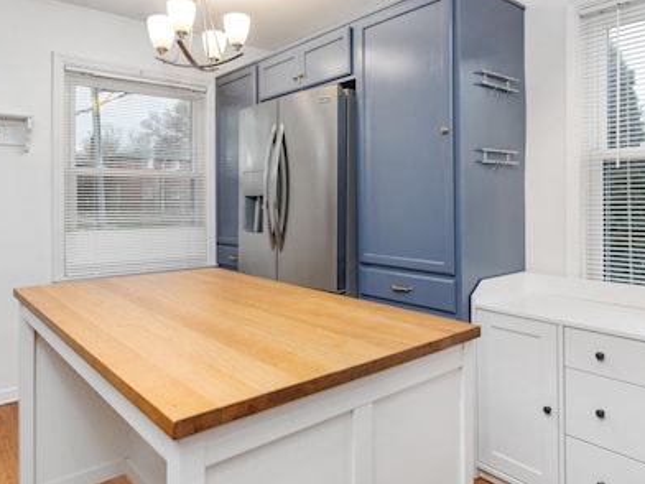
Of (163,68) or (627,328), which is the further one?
(163,68)

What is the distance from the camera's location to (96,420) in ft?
6.06

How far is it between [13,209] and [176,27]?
5.78 feet

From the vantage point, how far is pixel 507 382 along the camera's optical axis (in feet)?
7.13

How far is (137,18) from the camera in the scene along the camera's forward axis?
3.35 meters

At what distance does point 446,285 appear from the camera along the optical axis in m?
2.28

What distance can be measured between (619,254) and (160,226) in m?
2.93

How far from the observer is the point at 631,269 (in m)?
2.31

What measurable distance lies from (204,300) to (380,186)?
1.27 m

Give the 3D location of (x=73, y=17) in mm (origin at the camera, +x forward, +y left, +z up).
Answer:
(3095, 1691, 1523)

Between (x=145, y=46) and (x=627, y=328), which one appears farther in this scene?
(x=145, y=46)

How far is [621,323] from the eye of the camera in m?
1.94

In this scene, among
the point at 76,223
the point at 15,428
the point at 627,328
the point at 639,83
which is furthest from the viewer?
the point at 76,223

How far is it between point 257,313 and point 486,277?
4.35ft

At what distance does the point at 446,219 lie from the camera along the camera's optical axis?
7.39 ft

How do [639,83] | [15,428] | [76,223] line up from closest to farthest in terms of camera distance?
[639,83] < [15,428] < [76,223]

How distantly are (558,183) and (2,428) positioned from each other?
3226 millimetres

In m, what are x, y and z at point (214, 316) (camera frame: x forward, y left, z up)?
(1.37, 0.31, -0.21)

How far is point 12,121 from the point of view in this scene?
2.90 m

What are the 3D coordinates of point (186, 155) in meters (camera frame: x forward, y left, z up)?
(3.74, 1.08, 0.69)

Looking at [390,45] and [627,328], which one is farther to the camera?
[390,45]

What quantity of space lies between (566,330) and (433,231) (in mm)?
671

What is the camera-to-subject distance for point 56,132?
3.07 m
